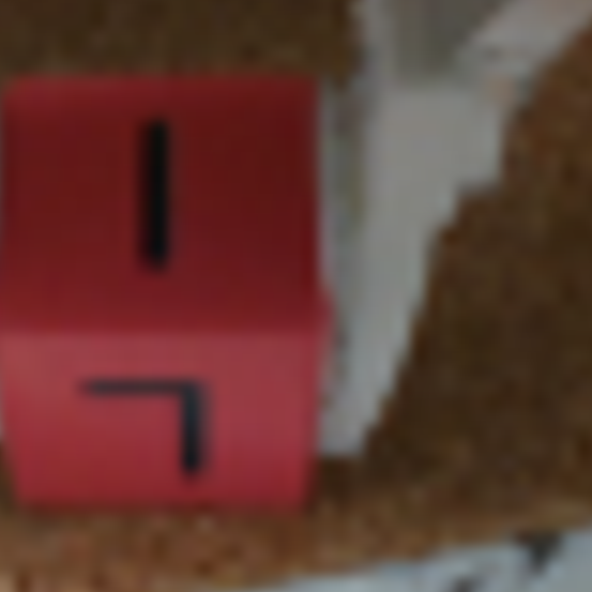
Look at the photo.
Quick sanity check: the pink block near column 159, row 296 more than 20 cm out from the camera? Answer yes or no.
no
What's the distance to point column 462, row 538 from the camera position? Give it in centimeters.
17.2
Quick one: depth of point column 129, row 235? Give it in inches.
7.0
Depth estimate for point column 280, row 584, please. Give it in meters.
0.169
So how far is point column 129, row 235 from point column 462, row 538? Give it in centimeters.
4.9
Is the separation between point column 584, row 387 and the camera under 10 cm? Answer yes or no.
no
